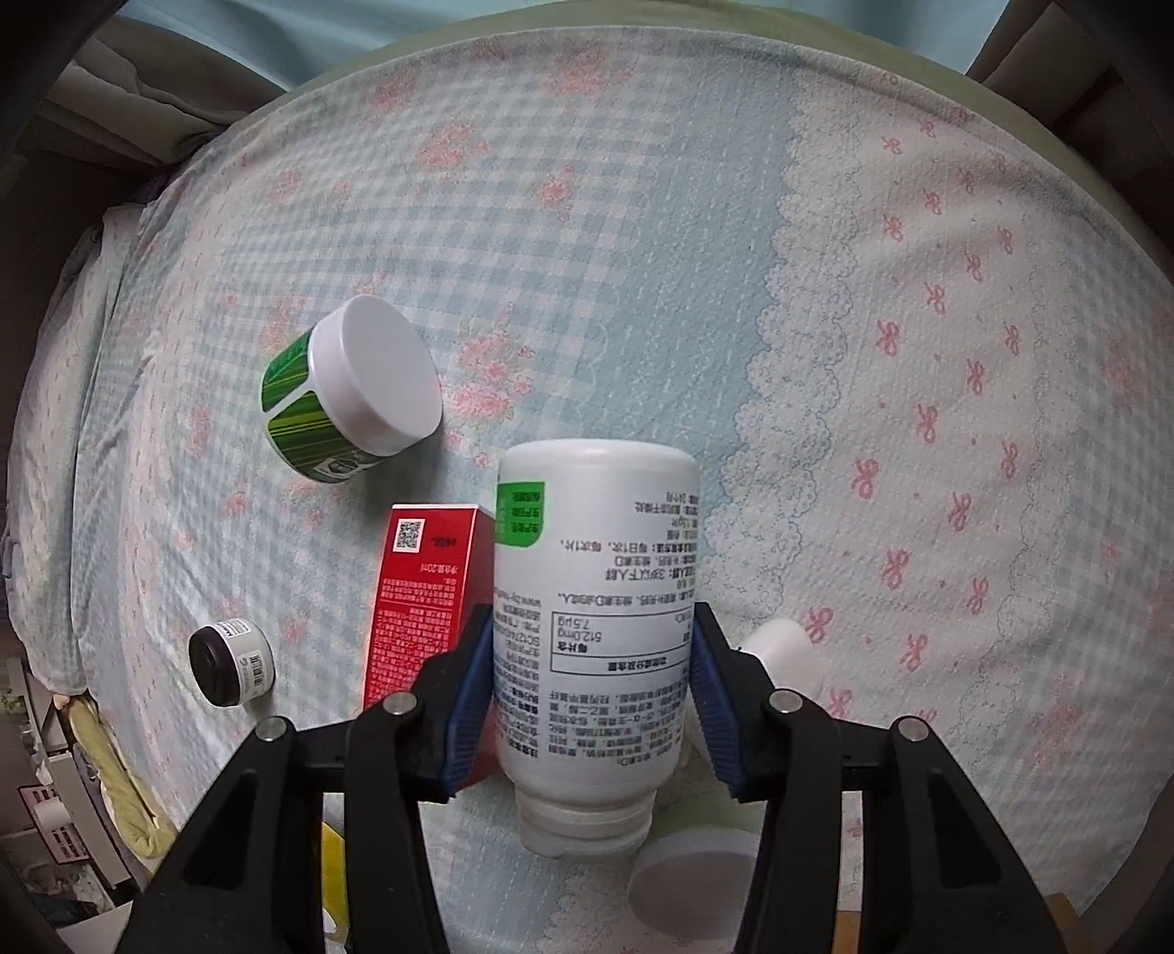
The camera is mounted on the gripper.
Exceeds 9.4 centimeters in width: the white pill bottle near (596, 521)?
No
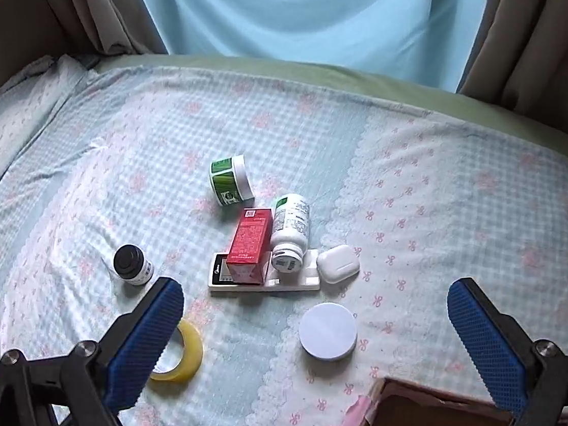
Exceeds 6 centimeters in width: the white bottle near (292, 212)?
No
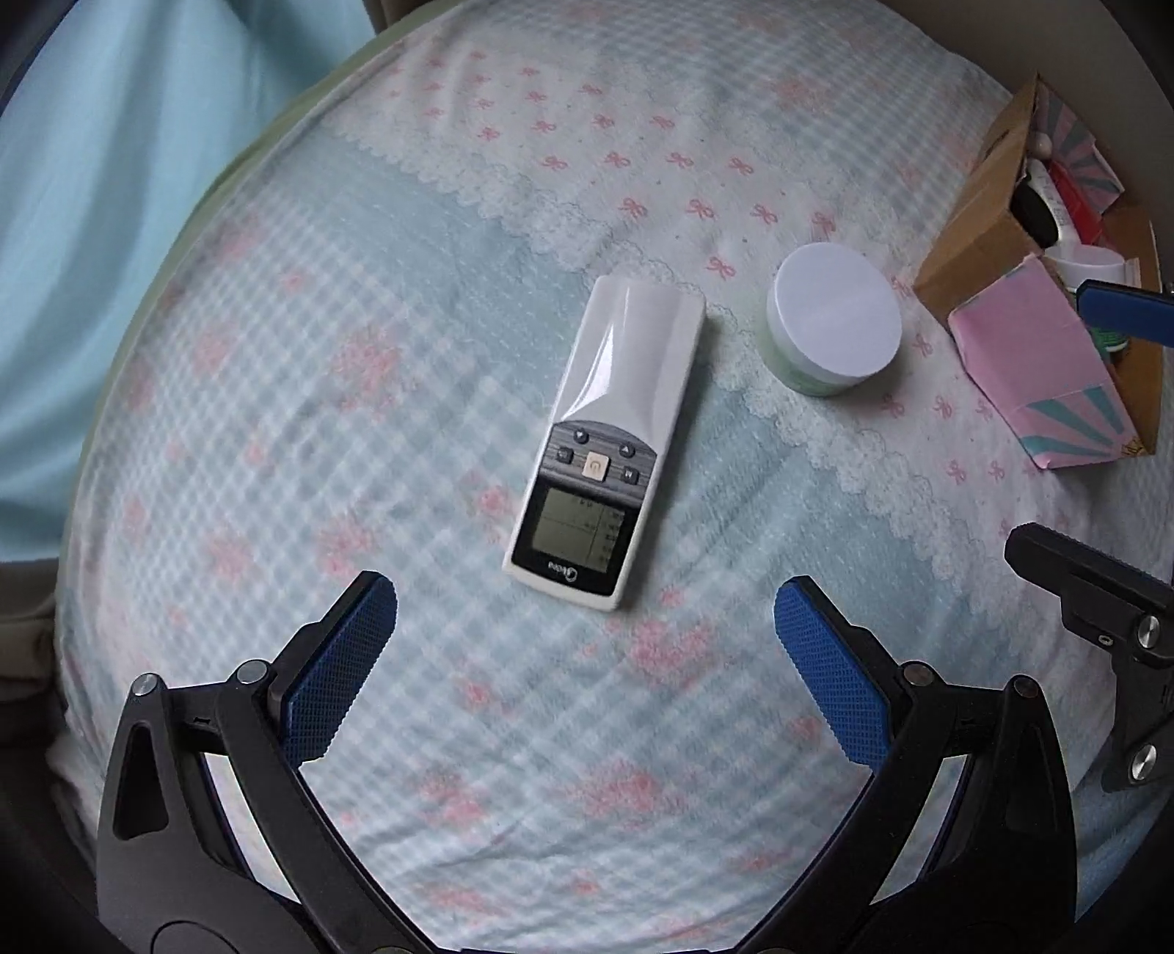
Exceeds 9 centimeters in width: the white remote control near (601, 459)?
No
